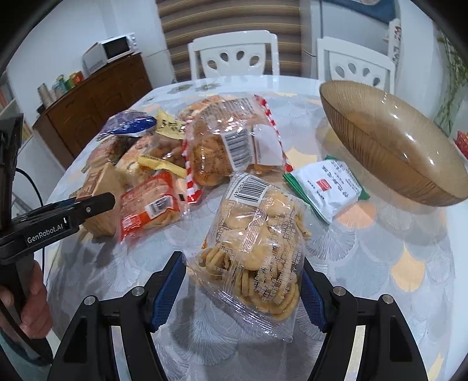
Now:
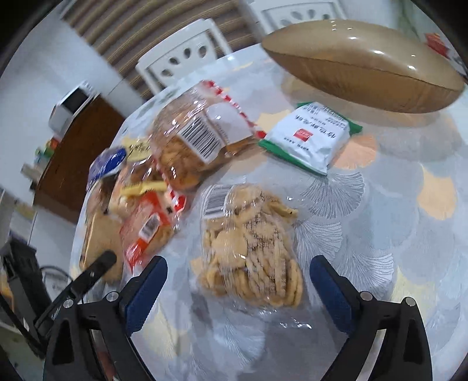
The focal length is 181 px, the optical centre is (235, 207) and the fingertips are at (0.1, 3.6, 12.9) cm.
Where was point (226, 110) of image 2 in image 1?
[269, 134]
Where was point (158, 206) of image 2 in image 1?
[172, 189]
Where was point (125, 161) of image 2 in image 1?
[150, 131]
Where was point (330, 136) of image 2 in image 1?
[344, 195]
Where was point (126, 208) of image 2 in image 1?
[133, 176]
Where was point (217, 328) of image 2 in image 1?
[194, 322]
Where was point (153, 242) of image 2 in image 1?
[155, 221]
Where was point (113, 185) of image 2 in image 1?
[126, 147]
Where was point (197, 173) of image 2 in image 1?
[219, 176]
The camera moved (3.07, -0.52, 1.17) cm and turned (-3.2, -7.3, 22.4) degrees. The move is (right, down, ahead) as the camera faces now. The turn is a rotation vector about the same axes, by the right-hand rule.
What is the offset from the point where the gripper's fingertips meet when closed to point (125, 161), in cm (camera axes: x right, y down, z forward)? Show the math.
In image 1: (150, 131)
Lens distortion: too large to triangulate
Depth by eye ≈ 22.1 cm
Right of the camera ≈ -15.9 cm
Down from the camera ≈ -6.7 cm
Offset = (right, down, depth) − fingertips = (-15.9, -6.7, 22.1) − (0.1, 3.6, 12.9) = (-16.0, -10.3, 9.2) cm
Between the fingers? no
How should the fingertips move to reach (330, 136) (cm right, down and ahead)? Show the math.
In image 1: (344, 195)
Lens distortion: large, but it mostly cancels out here
With the camera's turn undone = (344, 195) rotated by (3.2, 7.3, -22.4) degrees = (363, 134)
Disparity in x = 363 − 330 = 33 px
Pixels from centre = 363 − 235 = 128 px
Depth = (focal length × move right − pixels from centre × move ahead) / disparity = (181 × 3.07 − 128 × 1.17) / 33 = (555.67 − 149.76) / 33 = 405.91 / 33 = 12.3 cm
Right of the camera ≈ 7.7 cm
Down from the camera ≈ -5.7 cm
Offset = (right, down, depth) − fingertips = (7.7, -5.7, 12.3) − (0.1, 3.6, 12.9) = (7.6, -9.3, -0.6) cm
Between the fingers? no
